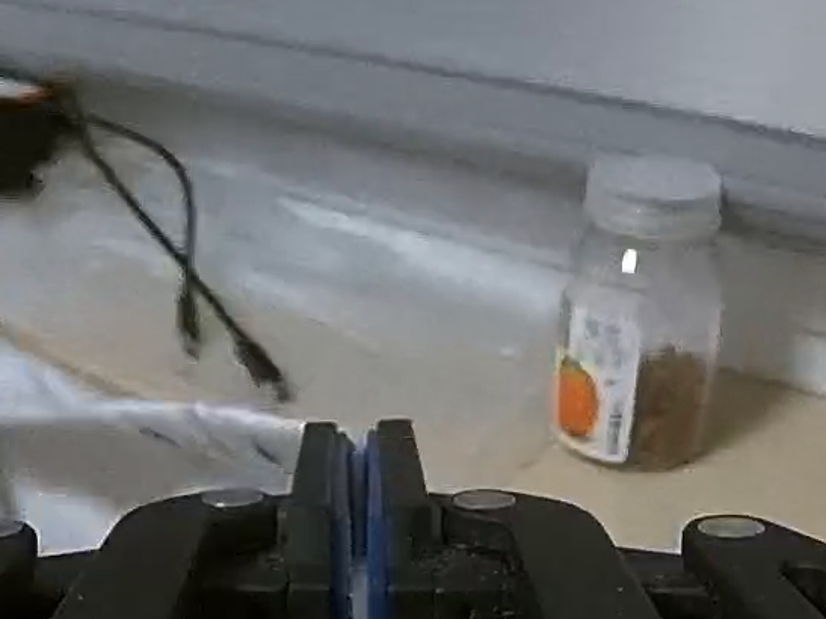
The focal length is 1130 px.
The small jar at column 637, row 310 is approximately 4.5 centimetres in width.
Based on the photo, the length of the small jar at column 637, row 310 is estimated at 8.6 centimetres.
